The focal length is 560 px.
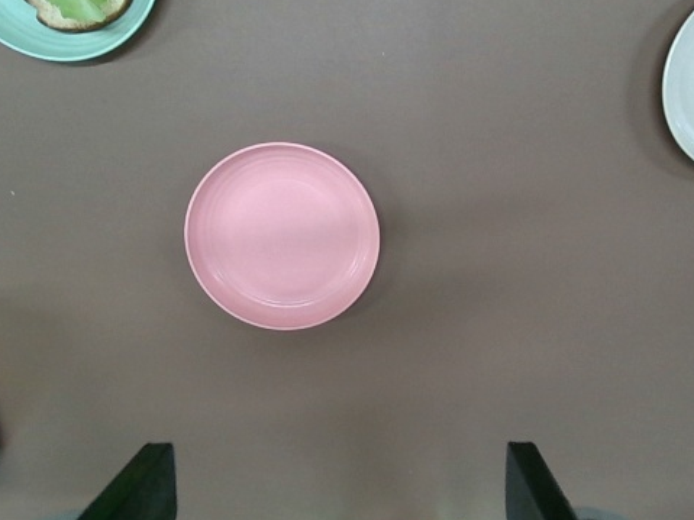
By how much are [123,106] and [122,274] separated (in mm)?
178

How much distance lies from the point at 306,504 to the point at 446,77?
1.729 ft

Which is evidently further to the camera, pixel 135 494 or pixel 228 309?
pixel 228 309

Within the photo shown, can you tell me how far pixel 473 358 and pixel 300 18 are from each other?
1.337ft

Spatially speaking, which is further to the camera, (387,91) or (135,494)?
(387,91)

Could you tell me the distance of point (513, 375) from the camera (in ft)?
2.11

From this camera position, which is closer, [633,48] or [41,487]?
[633,48]

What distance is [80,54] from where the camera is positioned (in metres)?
0.54

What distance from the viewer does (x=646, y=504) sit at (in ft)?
2.28

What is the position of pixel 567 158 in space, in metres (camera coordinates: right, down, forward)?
(0.230, -0.106, 0.571)

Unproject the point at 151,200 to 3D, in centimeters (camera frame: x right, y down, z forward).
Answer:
(-20.3, -6.2, 59.5)

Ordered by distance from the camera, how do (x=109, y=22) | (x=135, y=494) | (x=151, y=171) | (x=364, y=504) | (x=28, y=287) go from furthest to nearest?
1. (x=364, y=504)
2. (x=28, y=287)
3. (x=151, y=171)
4. (x=109, y=22)
5. (x=135, y=494)

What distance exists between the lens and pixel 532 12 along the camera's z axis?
53.0 centimetres

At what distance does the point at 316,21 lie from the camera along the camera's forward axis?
0.54m

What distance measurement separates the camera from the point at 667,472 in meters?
0.68

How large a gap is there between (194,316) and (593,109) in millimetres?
478

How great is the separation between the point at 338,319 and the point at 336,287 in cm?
4.1

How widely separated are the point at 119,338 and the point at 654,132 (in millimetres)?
618

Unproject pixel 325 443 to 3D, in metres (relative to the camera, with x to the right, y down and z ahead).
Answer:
(-0.025, 0.218, 0.675)

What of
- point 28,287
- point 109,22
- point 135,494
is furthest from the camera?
point 28,287

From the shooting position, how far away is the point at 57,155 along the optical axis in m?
0.58

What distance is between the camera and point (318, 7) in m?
0.54

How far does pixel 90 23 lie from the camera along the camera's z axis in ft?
1.72
